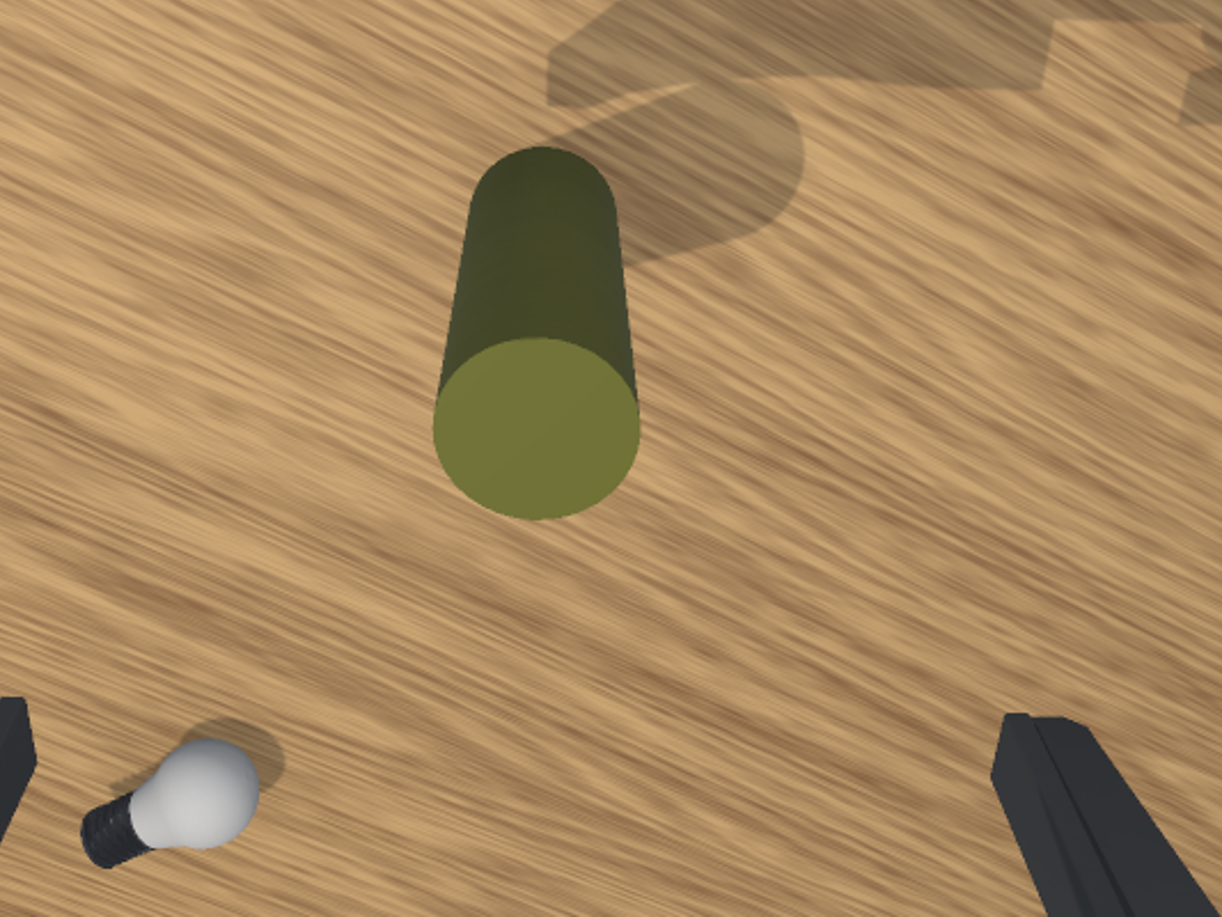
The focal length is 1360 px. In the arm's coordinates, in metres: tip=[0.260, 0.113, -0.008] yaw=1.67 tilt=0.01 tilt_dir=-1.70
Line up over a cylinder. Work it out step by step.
Cylinder: pixel (539, 342)
Going straight down, the gripper lands at: (529, 413)
Error right in the picture ≈ 0.001 m
Error up in the picture ≈ 0.009 m
Picture right, in the arm's axes = (cos(yaw), sin(yaw)) = (cos(1.67), sin(1.67)) = (-0.099, 0.995)
Picture up, in the arm's axes = (-sin(yaw), cos(yaw)) = (-0.995, -0.099)
Move = error right · picture right + error up · picture up = 0.001 · (-0.099, 0.995) + 0.009 · (-0.995, -0.099) = (-0.009, 0.000) m
Goal = tip + move = (0.260, 0.113) + (-0.009, 0.000) = (0.251, 0.113) m
Distance to move = √((-0.009)² + 0.000²) = 0.009 m
Already lined up (within 0.02 m)? 0.009 < 0.02, so yes
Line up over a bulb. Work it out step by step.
Bulb: pixel (177, 805)
Going straight down, the gripper lands at: (529, 413)
Error right in the picture ≈ -0.063 m
Error up in the picture ≈ -0.110 m
Picture right, in the arm's axes = (cos(yaw), sin(yaw)) = (cos(1.67), sin(1.67)) = (-0.099, 0.995)
Picture up, in the arm's axes = (-sin(yaw), cos(yaw)) = (-0.995, -0.099)
Move = error right · picture right + error up · picture up = -0.063 · (-0.099, 0.995) + (-0.110) · (-0.995, -0.099) = (0.116, -0.052) m
Goal = tip + move = (0.260, 0.113) + (0.116, -0.052) = (0.376, 0.061) m
Distance to move = √(0.116² + (-0.052)²) = 0.127 m
Already lined up (within 0.02 m)? 0.127 ≥ 0.02, so no
